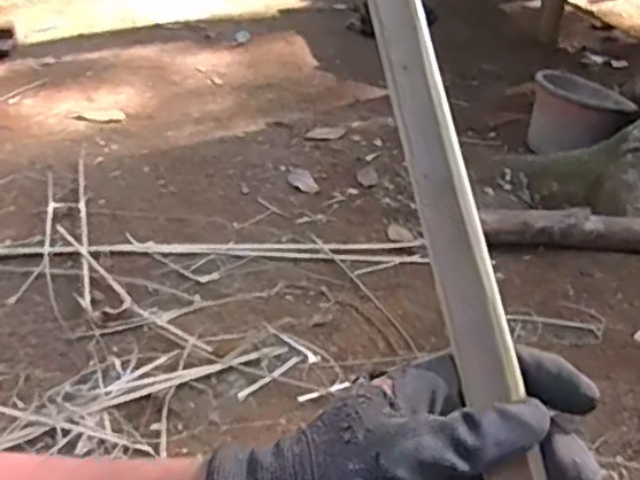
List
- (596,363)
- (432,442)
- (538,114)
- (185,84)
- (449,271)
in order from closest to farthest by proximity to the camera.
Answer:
(432,442)
(449,271)
(596,363)
(538,114)
(185,84)

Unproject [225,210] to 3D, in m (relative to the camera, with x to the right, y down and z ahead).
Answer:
(-0.204, -0.064, 1.541)

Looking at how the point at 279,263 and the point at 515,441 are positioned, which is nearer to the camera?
the point at 515,441

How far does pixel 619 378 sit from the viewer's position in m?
1.07

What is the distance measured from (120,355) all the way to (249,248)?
36.4cm

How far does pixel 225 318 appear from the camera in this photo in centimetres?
120.1

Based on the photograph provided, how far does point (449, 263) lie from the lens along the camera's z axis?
33.0cm

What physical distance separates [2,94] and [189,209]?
88.4cm

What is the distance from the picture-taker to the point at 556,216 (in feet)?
4.61

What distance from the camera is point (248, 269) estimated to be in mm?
1343

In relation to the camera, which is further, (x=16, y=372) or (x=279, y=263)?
(x=279, y=263)

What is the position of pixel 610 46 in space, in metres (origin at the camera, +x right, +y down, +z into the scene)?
(1.099, -0.733, 2.605)

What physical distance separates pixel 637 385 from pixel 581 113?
93.4cm

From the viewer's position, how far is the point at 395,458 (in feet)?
0.88

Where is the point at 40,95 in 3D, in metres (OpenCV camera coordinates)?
(-0.804, -0.416, 2.072)

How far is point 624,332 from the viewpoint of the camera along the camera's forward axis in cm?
120.1

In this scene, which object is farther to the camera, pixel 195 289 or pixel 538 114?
pixel 538 114

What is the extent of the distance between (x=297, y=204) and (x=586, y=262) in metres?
0.64

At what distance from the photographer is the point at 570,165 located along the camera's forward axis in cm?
164.1

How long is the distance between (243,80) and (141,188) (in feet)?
2.30

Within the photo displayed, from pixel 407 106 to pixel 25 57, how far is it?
7.345ft

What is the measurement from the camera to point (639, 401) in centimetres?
102.0

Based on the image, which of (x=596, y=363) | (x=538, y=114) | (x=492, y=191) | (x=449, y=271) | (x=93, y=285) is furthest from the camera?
(x=538, y=114)
